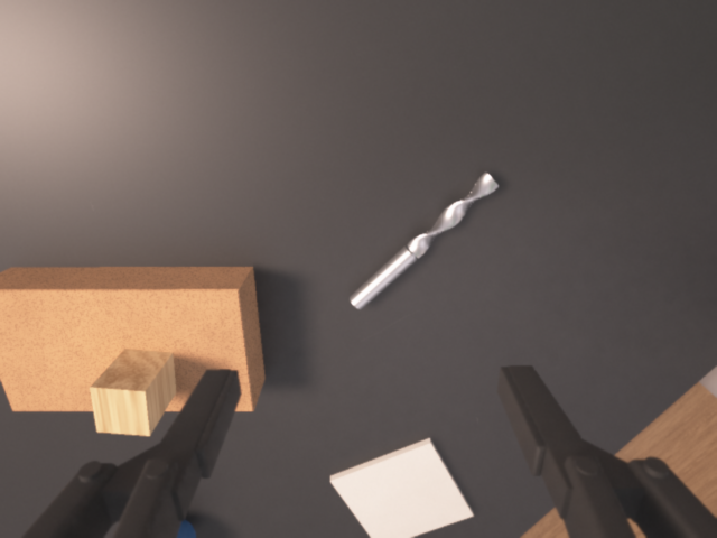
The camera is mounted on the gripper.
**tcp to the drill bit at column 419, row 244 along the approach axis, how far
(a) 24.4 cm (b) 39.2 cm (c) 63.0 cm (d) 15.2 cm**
(d) 15.2 cm

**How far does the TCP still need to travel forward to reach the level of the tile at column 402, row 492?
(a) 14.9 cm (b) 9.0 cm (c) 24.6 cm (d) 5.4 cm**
(a) 14.9 cm

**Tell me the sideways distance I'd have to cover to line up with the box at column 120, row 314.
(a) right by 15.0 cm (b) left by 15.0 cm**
(b) left by 15.0 cm

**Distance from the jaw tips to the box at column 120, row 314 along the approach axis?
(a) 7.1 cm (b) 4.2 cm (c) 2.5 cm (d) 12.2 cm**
(d) 12.2 cm

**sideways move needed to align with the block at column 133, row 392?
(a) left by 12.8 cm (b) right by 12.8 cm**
(a) left by 12.8 cm

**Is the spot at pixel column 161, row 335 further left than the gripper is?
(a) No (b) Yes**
(b) Yes

